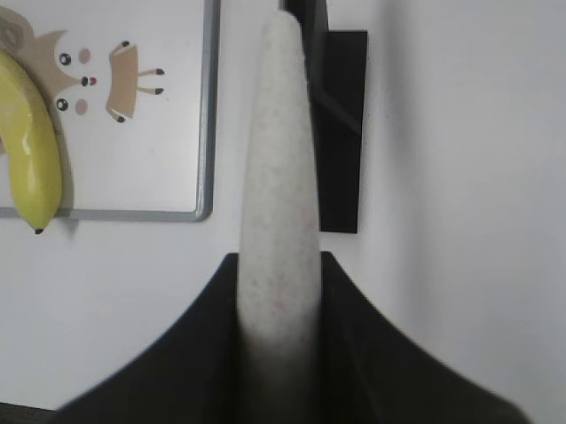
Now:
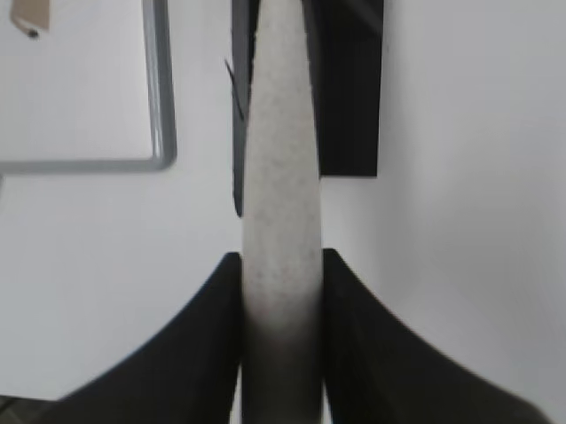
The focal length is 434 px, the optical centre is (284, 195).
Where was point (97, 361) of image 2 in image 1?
hidden
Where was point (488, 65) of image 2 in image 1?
[434, 159]
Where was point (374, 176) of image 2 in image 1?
[355, 233]
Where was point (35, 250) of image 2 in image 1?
[92, 278]
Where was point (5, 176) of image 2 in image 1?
[80, 220]
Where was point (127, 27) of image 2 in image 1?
[187, 120]
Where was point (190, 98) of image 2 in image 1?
[225, 170]
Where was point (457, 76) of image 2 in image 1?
[413, 166]
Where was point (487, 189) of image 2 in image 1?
[437, 246]
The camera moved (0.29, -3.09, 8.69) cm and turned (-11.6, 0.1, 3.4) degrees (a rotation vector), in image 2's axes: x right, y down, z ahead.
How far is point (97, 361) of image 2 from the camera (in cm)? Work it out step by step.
Same point in image 1: hidden, so can't triangulate
Depth ≈ 28.9 cm
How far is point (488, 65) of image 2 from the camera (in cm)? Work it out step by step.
Same point in image 1: (434, 159)
Lens distortion: small
Corrected for the turn = (434, 159) rotated by (11.6, -0.1, -3.4) degrees = (434, 58)
Disparity in x = 434 - 488 = -54 px
Pixels from centre = 434 - 284 = 150 px
Depth = (focal length * move right - pixels from centre * move ahead) / disparity = (434 * 0.29 - 150 * 8.69) / (-54) = (125.86 - 1303.5) / (-54) = -1177.64 / (-54) = 21.8 cm
